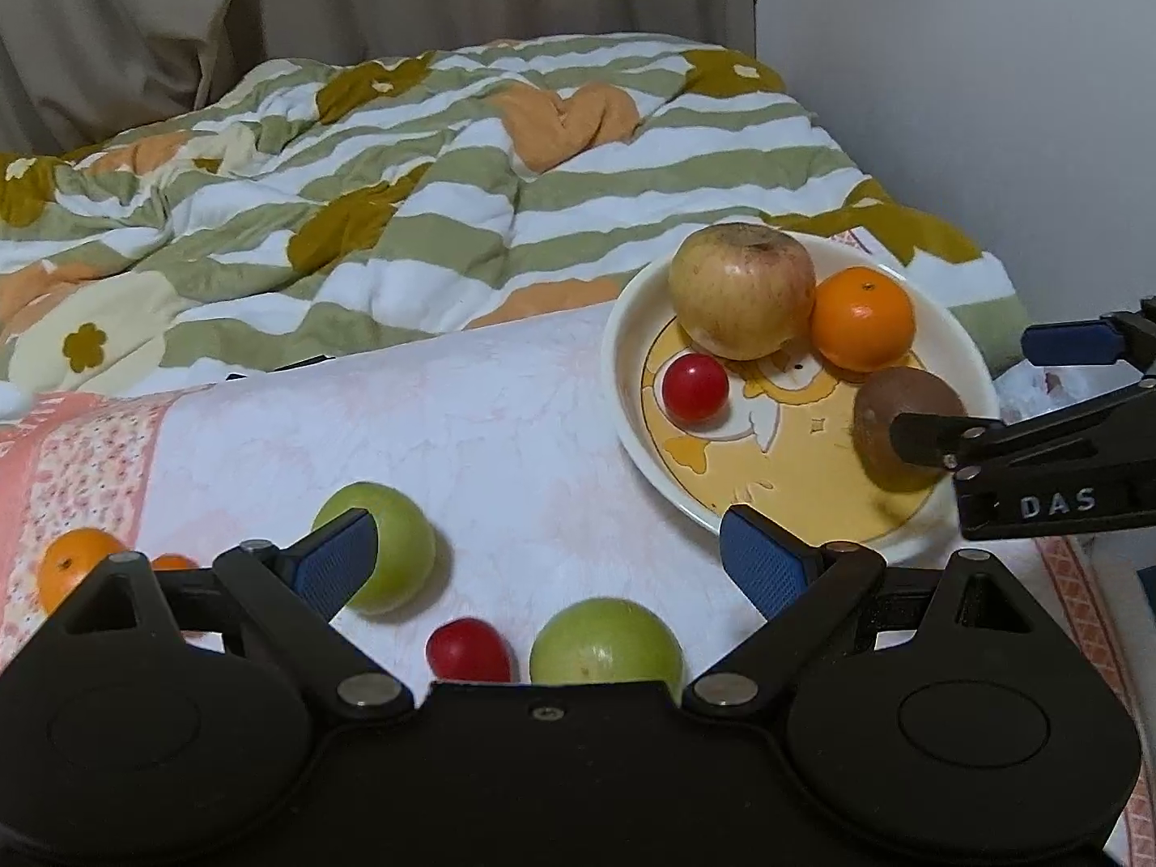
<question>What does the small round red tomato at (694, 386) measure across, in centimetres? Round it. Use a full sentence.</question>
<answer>Measured across, the small round red tomato at (694, 386) comes to 3 cm.</answer>
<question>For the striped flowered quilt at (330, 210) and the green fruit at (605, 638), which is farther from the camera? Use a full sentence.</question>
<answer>Of the striped flowered quilt at (330, 210) and the green fruit at (605, 638), the more remote from the camera is the striped flowered quilt.</answer>
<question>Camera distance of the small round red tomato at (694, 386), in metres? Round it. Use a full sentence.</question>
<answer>The depth of the small round red tomato at (694, 386) is 0.26 m.</answer>
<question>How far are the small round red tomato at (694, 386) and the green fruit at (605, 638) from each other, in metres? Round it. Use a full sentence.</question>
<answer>The vector from the small round red tomato at (694, 386) to the green fruit at (605, 638) has a length of 0.12 m.</answer>
